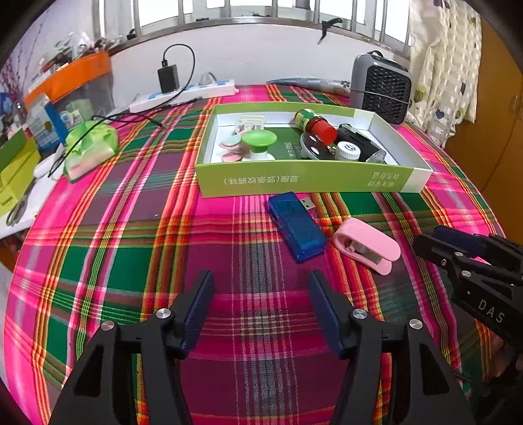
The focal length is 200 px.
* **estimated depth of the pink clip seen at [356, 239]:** 11.8 cm
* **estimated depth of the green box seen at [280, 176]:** 15.5 cm
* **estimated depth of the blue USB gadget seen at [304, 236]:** 12.8 cm
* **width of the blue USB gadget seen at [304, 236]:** 2.4 cm
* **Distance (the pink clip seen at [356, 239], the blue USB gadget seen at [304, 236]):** 3.5 cm
